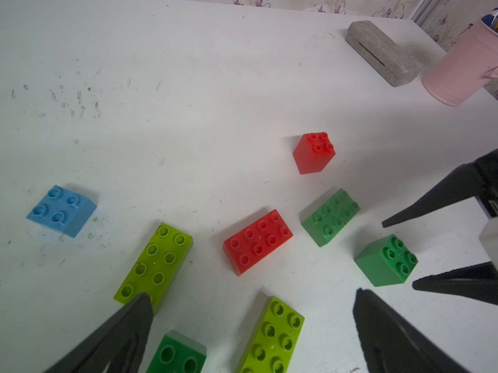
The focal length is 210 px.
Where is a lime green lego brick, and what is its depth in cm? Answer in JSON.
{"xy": [272, 342], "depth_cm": 16.5}
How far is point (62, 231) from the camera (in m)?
0.17
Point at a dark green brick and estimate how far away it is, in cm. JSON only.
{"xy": [181, 355], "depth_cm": 13.7}
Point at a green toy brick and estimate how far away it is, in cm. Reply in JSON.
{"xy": [386, 262], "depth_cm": 19.5}
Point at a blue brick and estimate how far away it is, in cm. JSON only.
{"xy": [64, 209], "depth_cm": 17.8}
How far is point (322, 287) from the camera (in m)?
0.21
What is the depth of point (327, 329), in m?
0.20
